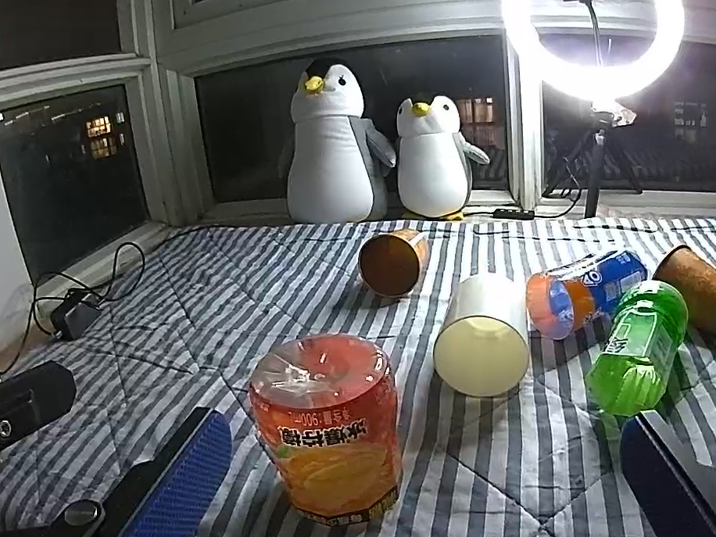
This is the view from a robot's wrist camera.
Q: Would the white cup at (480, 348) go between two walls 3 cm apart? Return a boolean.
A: False
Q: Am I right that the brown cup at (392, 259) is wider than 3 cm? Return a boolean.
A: True
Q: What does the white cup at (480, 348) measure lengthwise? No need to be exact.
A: About 11 cm
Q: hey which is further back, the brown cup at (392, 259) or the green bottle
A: The brown cup
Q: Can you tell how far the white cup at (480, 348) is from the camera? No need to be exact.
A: About 37 cm
